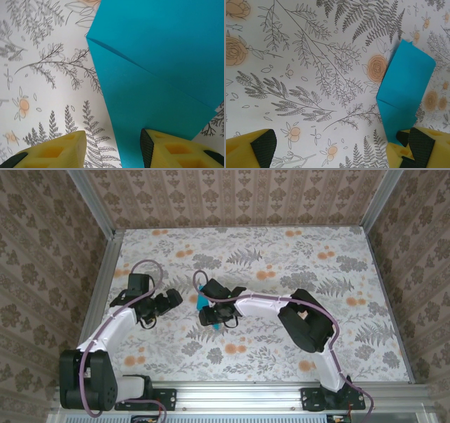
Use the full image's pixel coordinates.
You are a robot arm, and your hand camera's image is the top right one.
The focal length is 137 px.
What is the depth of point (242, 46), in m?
0.128
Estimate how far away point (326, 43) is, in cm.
16.2
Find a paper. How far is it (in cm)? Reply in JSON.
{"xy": [404, 91], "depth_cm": 22.5}
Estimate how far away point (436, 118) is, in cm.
27.6
